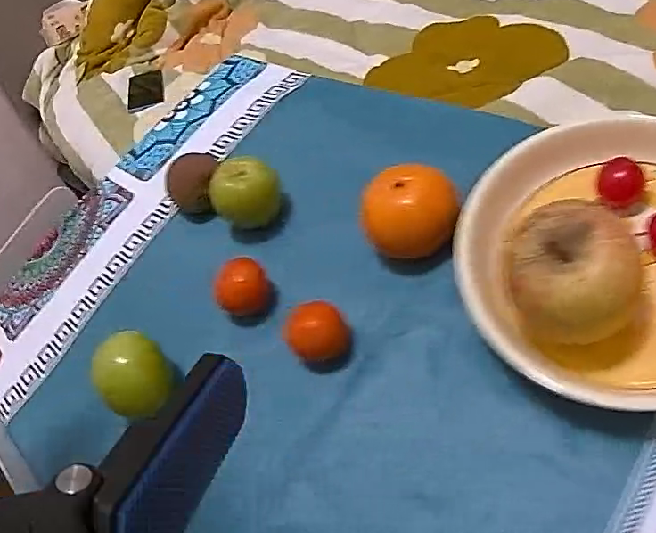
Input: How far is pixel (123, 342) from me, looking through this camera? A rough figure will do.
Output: 33 centimetres
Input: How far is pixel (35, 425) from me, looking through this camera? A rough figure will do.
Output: 37 centimetres
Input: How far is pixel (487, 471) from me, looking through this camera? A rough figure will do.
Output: 25 centimetres
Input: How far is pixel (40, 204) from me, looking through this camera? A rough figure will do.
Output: 47 centimetres
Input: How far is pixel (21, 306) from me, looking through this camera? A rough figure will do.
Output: 46 centimetres
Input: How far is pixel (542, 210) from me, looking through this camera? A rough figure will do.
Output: 25 centimetres
